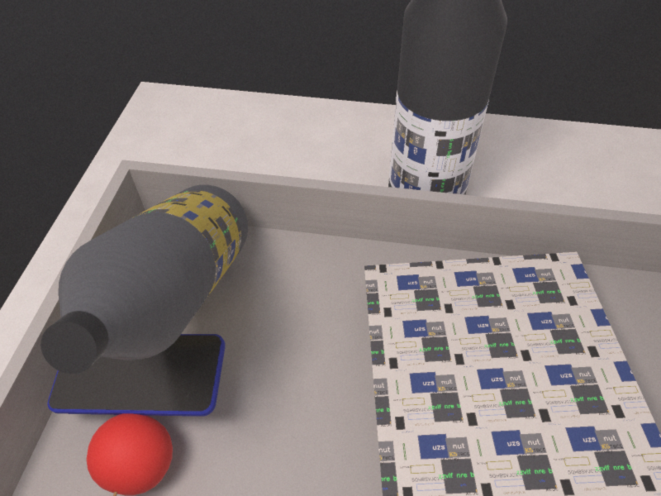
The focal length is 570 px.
1. distance from camera to the surface at x=130, y=213 in millimeters? Reply in plain English.
The depth is 626 millimeters.
2. The bottle located at x=144, y=279 closer than 160 millimeters to the lens? (Y/N)
N
3. In terms of depth, which comes first from the camera: the surface at x=327, y=359 or the phone located at x=146, y=382? Reply in plain English.
The phone located at x=146, y=382 is nearer.
4. what is distance of the surface at x=401, y=355 to the camera
In millimeters, please. Reply in plain English.
Around 497 millimeters.
